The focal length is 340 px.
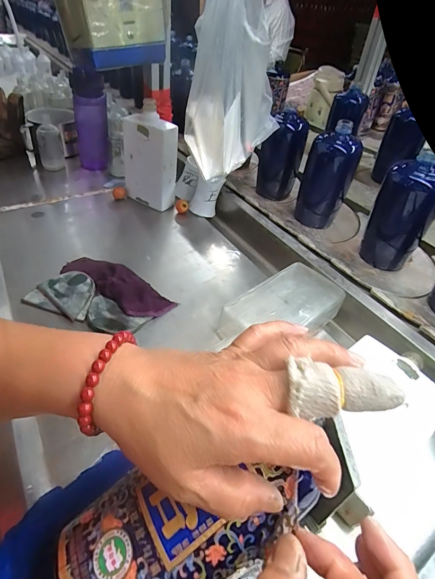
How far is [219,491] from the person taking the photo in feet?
0.620

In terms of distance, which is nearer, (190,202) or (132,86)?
(190,202)

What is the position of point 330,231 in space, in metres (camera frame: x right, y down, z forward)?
(0.215, -0.118, 0.654)

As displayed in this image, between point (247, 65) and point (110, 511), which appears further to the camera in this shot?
point (247, 65)

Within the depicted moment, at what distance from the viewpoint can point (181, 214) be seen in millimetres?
692

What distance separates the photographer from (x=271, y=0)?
1760 millimetres

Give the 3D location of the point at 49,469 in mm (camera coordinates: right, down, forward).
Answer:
(-161, 166, 335)

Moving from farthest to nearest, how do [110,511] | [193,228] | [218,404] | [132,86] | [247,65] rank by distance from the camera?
1. [132,86]
2. [193,228]
3. [247,65]
4. [110,511]
5. [218,404]

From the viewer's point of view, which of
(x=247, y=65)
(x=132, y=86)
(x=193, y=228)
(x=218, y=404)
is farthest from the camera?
(x=132, y=86)

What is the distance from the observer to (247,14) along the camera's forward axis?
0.392 meters

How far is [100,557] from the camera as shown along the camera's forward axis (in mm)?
206

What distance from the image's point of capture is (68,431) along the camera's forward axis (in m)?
0.352

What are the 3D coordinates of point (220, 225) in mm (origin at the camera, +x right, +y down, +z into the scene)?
(4, -143, 710)

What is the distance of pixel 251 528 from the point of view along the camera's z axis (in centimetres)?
21.8

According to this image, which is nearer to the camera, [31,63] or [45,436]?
[45,436]

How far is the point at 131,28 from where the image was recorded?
1.574ft

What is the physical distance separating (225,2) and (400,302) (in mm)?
475

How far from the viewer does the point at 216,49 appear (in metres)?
0.390

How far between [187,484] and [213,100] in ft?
1.429

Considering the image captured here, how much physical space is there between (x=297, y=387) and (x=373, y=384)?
4.3 cm

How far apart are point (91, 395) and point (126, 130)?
56.1 cm

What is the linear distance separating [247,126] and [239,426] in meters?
0.484

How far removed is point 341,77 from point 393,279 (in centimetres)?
81.6
